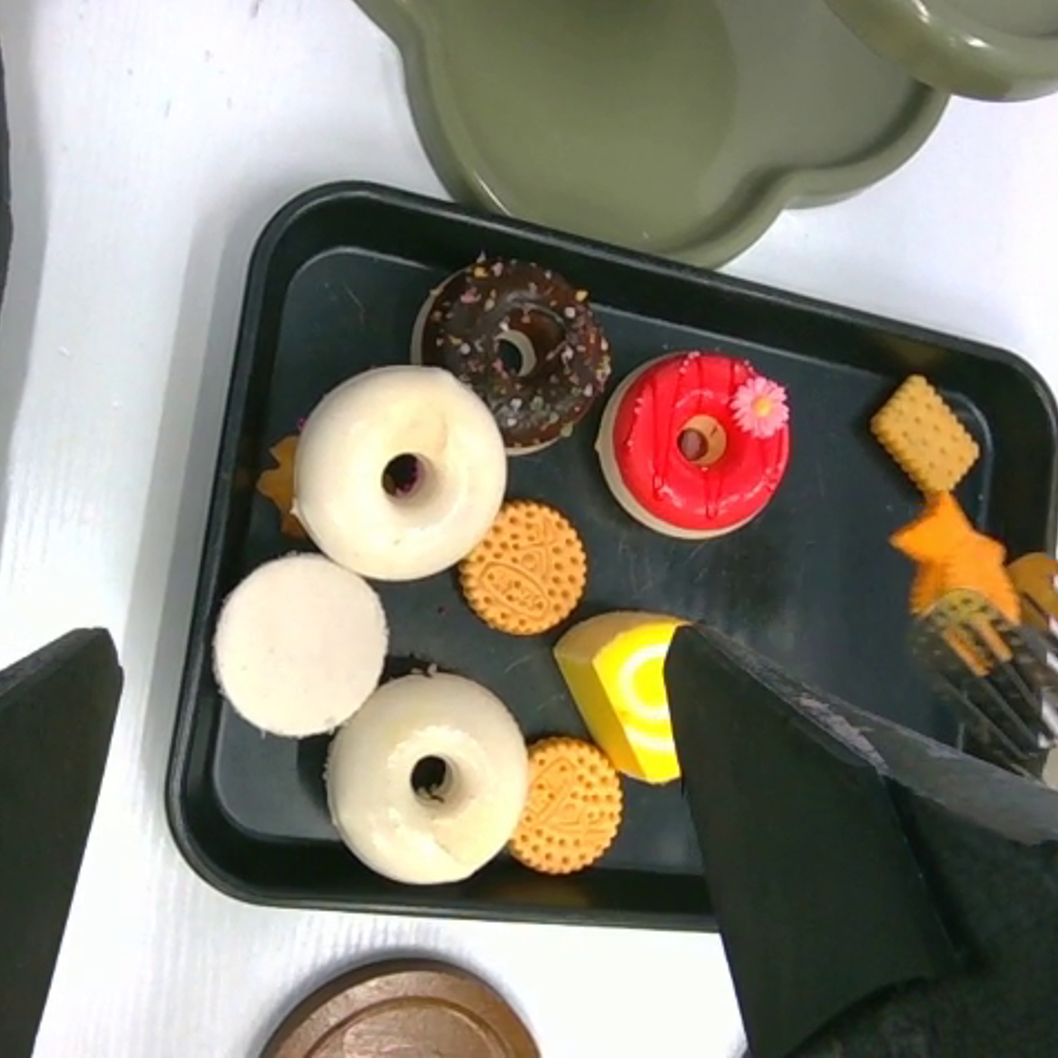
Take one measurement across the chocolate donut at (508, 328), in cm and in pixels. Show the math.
True size ≈ 6.6 cm
Edges: (450, 278), (587, 412)
Size in pixels = √((587 − 450)² + (412 − 278)²) = 192 px
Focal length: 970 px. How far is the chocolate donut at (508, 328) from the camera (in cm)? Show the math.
Distance = focal length × true size ÷ size in pixels = 970 × 6.6 ÷ 192 = 33.3 cm
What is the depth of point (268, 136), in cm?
34.0
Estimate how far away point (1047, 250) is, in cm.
43.1
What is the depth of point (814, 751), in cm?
9.8
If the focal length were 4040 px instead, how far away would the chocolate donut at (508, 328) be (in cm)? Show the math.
Distance = focal length × true size ÷ size in pixels = 4040 × 6.6 ÷ 192 = 138.9 cm
